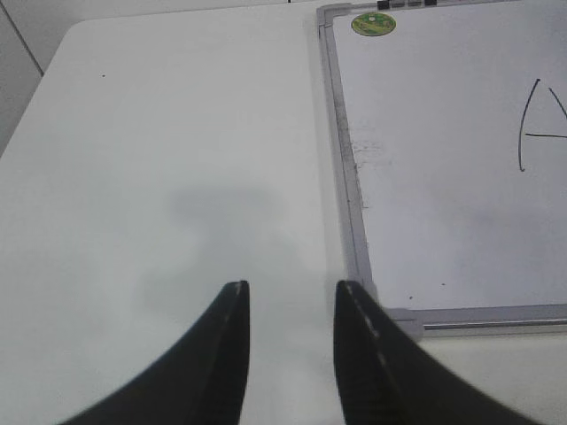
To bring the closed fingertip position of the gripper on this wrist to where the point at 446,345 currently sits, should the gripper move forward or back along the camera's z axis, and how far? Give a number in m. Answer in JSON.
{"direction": "forward", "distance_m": 0.192}

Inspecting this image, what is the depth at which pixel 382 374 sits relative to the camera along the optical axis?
2.95 inches

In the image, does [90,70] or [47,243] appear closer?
[47,243]

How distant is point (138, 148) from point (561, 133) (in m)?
0.421

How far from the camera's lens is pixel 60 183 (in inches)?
17.38

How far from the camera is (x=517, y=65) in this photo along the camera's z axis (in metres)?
0.485

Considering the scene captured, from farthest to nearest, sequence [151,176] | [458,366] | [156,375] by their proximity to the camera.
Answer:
[151,176] → [458,366] → [156,375]

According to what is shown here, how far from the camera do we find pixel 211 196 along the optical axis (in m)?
0.416

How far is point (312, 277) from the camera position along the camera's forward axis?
0.352 meters

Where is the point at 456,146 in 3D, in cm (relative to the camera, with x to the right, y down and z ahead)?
(16.5, -5.0, 41.8)

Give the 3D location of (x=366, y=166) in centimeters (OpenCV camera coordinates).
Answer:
(7.8, -3.0, 41.2)

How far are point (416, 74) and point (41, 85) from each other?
458mm

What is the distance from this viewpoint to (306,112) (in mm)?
482

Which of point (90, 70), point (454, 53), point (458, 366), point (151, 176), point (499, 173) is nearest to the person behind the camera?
point (458, 366)

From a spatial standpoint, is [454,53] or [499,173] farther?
[454,53]

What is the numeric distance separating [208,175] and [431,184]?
0.695 ft

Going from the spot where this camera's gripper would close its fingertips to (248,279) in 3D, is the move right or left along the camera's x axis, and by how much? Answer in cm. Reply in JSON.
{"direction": "left", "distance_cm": 3.2}

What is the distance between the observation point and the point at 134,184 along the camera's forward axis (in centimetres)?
43.3

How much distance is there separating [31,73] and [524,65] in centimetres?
69.7

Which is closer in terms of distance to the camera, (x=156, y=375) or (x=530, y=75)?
(x=156, y=375)

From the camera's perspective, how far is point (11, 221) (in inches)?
16.34

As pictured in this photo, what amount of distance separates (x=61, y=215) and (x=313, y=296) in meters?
0.252

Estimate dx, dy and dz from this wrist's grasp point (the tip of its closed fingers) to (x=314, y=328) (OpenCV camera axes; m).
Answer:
(0.020, 0.062, 0.205)

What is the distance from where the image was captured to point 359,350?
0.295 ft

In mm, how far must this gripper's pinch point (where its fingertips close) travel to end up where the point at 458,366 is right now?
232

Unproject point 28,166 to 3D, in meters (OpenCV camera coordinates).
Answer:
(-0.268, -0.034, 0.462)

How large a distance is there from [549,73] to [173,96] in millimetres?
419
